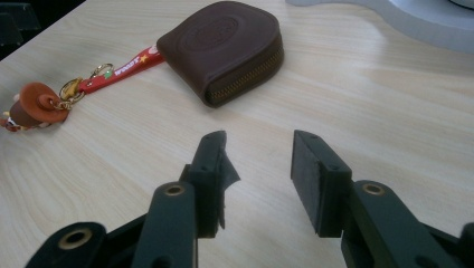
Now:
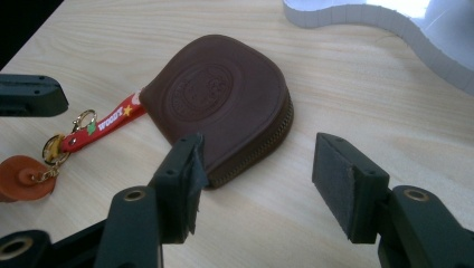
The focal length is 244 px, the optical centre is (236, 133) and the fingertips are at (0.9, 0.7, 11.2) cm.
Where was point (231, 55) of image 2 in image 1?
[238, 11]
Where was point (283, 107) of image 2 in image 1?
[276, 40]
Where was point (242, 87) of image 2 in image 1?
[244, 28]
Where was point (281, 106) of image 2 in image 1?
[274, 38]
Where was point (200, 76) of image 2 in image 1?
[211, 25]
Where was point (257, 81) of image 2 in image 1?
[256, 24]
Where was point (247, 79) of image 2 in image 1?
[249, 24]
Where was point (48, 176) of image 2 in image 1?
[63, 107]
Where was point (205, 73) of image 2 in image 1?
[215, 23]
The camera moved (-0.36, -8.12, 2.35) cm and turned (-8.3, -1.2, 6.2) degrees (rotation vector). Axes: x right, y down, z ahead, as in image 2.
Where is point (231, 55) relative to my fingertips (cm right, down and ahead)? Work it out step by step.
Same point in image 1: (238, 11)
Lens distortion: small
Corrected for the turn = (238, 11) rotated by (8.3, 1.2, -6.2) degrees = (227, -37)
Parallax in y = -37 − 55 = -92 px
Pixels from centre = -37 − 133 = -170 px
Depth = (focal length × move down − pixels from centre × move ahead) ÷ parallax = (244 × (-8.12) − (-170) × 2.35) ÷ (-92) = (-1981.28 − (-399.5)) ÷ (-92) = -1581.78 ÷ (-92) = 17.2 cm
Right of the camera = (x − centre x) × depth ÷ focal length = (231 − 236) × 17.2 ÷ 244 = -0.4 cm
Down from the camera = (y − centre y) × depth ÷ focal length = (55 − 133) × 17.2 ÷ 244 = -5.5 cm
Offset = (right, down, depth) − fingertips = (-0.4, -5.5, 17.2) − (0.9, 0.7, 11.2) = (-1.3, -6.2, 6.0) cm
Between the fingers? no
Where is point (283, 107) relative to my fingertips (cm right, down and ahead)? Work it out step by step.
Same point in image 1: (276, 40)
Lens distortion: small
Corrected for the turn = (276, 40) rotated by (8.3, 1.2, -6.2) degrees = (271, -8)
Parallax in y = -8 − 107 = -115 px
Pixels from centre = -8 − 133 = -141 px
Depth = (focal length × move down − pixels from centre × move ahead) ÷ parallax = (244 × (-8.12) − (-141) × 2.35) ÷ (-115) = (-1981.28 − (-331.35)) ÷ (-115) = -1649.93 ÷ (-115) = 14.3 cm
Right of the camera = (x − centre x) × depth ÷ focal length = (283 − 236) × 14.3 ÷ 244 = 2.8 cm
Down from the camera = (y − centre y) × depth ÷ focal length = (107 − 133) × 14.3 ÷ 244 = -1.5 cm
Offset = (right, down, depth) − fingertips = (2.8, -1.5, 14.3) − (0.9, 0.7, 11.2) = (1.9, -2.2, 3.1) cm
Between the fingers? no
